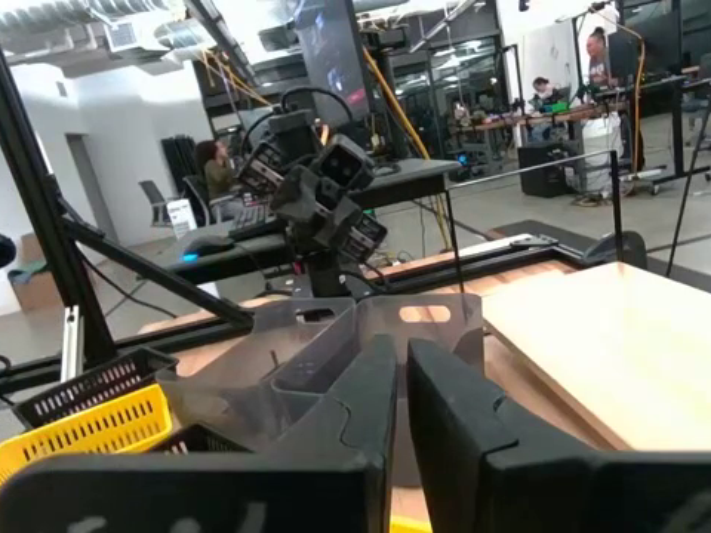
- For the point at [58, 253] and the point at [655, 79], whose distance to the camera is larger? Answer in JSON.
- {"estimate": "point at [655, 79]"}
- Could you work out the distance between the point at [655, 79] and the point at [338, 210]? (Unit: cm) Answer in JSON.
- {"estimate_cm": 398.0}
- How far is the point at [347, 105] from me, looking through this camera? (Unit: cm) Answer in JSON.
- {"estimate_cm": 110.6}
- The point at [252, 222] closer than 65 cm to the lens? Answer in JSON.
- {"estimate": false}
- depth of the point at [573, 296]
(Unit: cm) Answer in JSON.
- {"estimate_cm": 52.9}
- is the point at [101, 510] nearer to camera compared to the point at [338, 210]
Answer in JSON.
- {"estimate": true}
